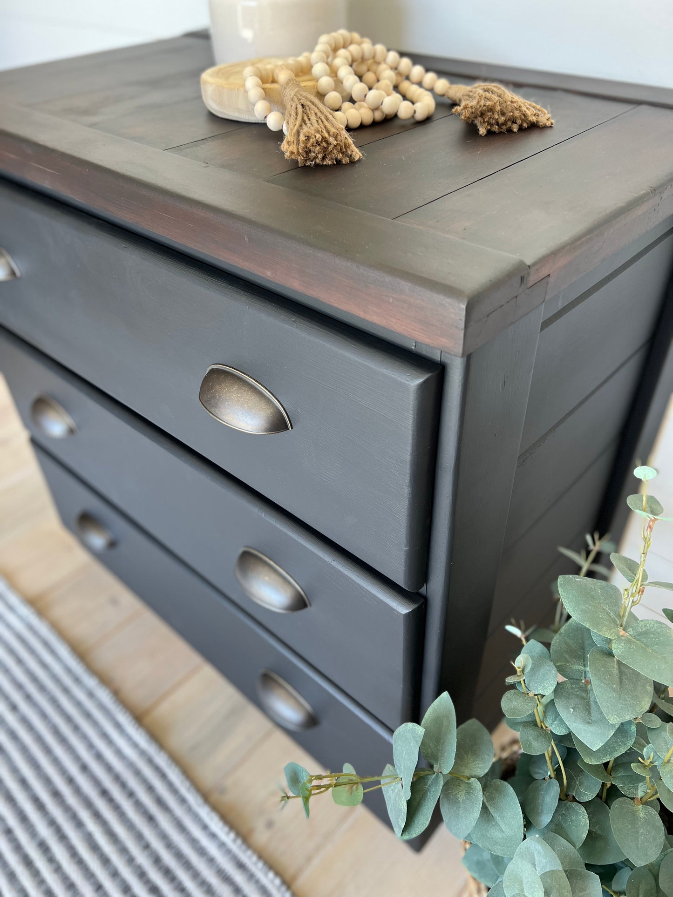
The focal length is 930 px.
Need depth of the dresser drawer at x=224, y=633 from the camera. (Unit: centimeters)
=> 113.1 cm
How far is point x=211, y=714 from where the picture was taken? (Unit: centimeters)
=> 127.9 cm
What depth would a depth sensor at the camera report for the wooden bead garland? (Unit: centimeters)
=> 86.0 cm
Which has the lower depth value, the round wooden tray or the eucalyptus leaf at x=440, y=734?
=> the eucalyptus leaf
Is point x=672, y=286 farther from the camera than the metal cup pull handle at x=241, y=402?
=> yes
Depth comparison between point x=621, y=596 and the jute tassel at x=496, y=109: which is farther?
=> the jute tassel at x=496, y=109
Find the distance between point x=336, y=169 and the camera. (Unit: centimeters)
=> 77.4 cm
